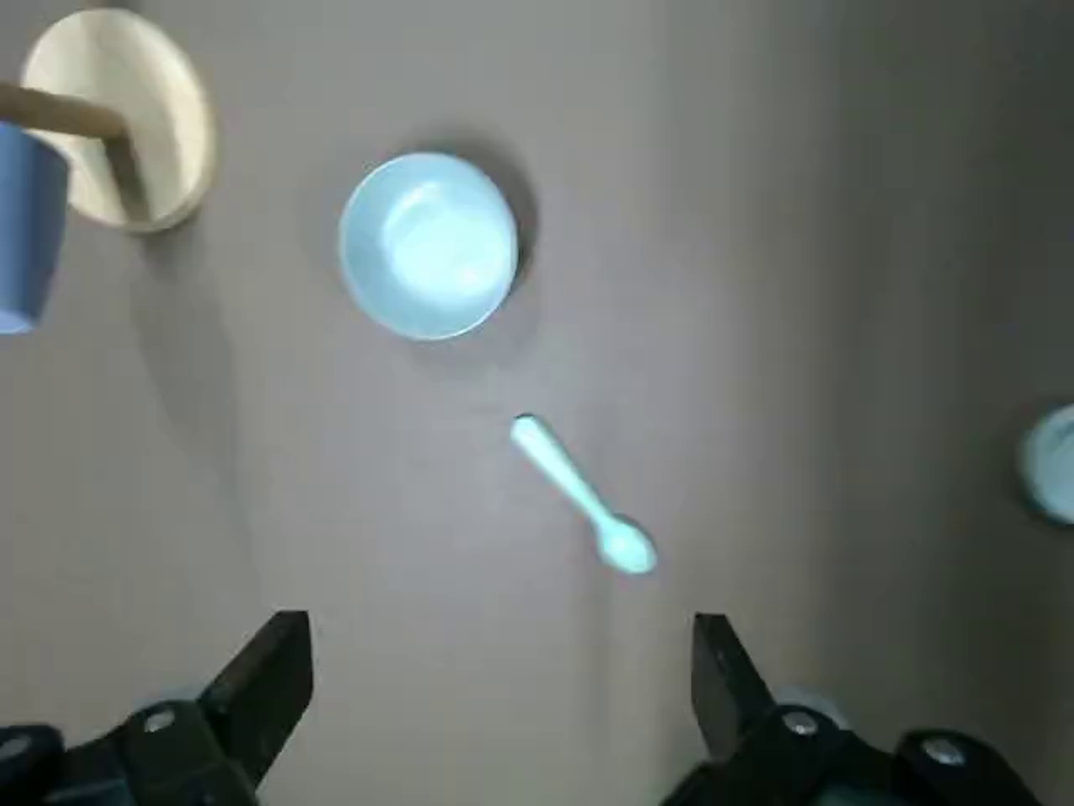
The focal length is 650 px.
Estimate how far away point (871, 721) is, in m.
0.530
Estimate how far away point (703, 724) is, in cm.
12.8
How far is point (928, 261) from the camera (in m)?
0.430
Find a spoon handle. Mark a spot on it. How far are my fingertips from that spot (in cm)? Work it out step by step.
Where the fingertips would meet: pixel (505, 623), depth ≈ 15.6 cm
Spoon handle: pixel (531, 435), depth ≈ 50.4 cm
Ahead = object depth - fingertip depth = 50.4 - 15.6 = 34.8 cm
Right of the fingertips ≈ 0.1 cm
Down from the fingertips ≈ -3.3 cm
Total distance = √(ahead² + right² + down²) = √(34.8² + 0.1² + (-3.3)²) = 35.0 cm
